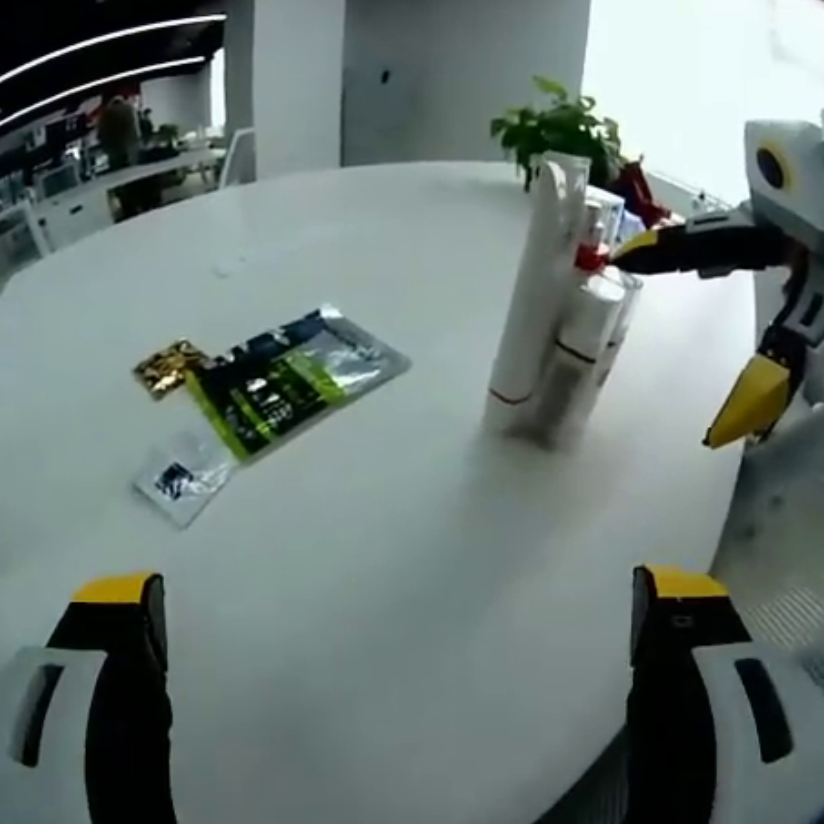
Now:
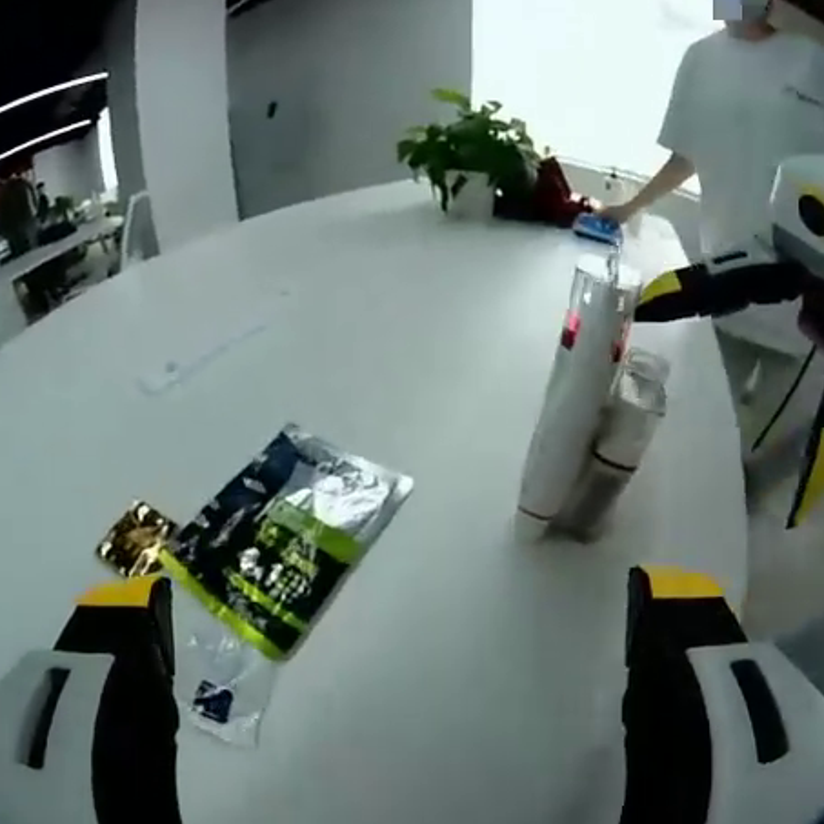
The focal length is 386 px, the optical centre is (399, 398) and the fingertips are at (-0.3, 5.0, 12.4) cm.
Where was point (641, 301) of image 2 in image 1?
[624, 248]
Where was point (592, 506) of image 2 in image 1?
[554, 403]
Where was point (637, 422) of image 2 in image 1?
[598, 317]
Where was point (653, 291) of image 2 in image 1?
[634, 244]
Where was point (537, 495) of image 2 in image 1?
[503, 378]
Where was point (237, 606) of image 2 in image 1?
[229, 417]
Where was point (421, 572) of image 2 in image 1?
[392, 425]
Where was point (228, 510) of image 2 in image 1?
[253, 352]
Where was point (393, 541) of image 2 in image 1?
[378, 398]
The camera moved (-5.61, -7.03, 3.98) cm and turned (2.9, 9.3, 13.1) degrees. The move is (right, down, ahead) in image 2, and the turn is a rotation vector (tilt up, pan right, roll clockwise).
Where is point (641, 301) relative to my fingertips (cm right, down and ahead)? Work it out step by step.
Match in image 1: (624, 248)
Lens distortion: large, but it has little effect on this depth
Corrected for the turn = (624, 248) rotated by (-2.9, -9.3, -13.1) degrees = (511, 243)
Parallax in x = 511 - 641 = -130 px
Pixels from centre = 511 - 399 = 112 px
Depth = (focal length · move right - pixels from centre · move ahead) / parallax = (386 · (-5.61) - 112 · 3.98) / (-130) = (-2165.46 - 445.76) / (-130) = -2611.22 / (-130) = 20.1 cm
Right of the camera ≈ 15.0 cm
Down from the camera ≈ -6.1 cm
From the fingertips = (right, down, depth) - fingertips = (15.0, -6.1, 20.1) - (-0.3, 5.0, 12.4) = (15.3, -11.1, 7.7) cm
Between the fingers? no
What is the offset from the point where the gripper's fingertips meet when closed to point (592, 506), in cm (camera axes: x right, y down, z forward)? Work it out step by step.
Match in image 1: (554, 403)
Lens distortion: too large to triangulate
Depth ≈ 20.6 cm
Right of the camera ≈ 11.6 cm
Down from the camera ≈ 6.5 cm
From the fingertips = (right, down, depth) - fingertips = (11.6, 6.5, 20.6) - (-0.3, 5.0, 12.4) = (11.9, 1.5, 8.2) cm
Between the fingers? no
